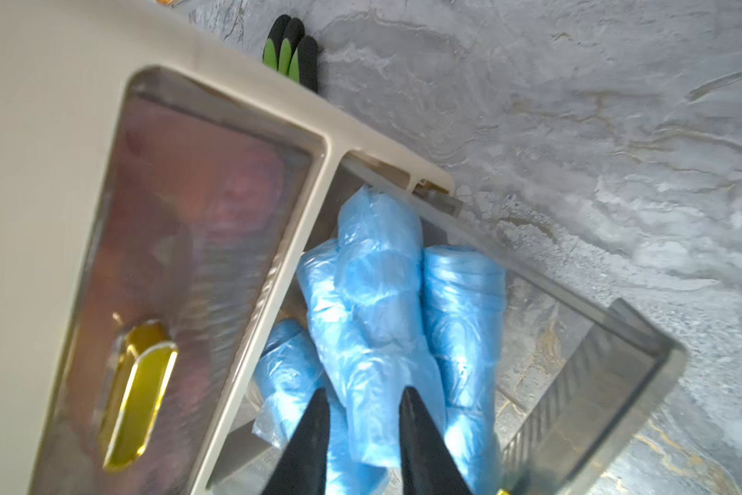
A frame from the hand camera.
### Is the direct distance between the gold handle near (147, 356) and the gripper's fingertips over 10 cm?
no

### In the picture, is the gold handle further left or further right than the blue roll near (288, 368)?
left

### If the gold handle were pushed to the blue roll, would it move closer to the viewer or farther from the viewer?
farther

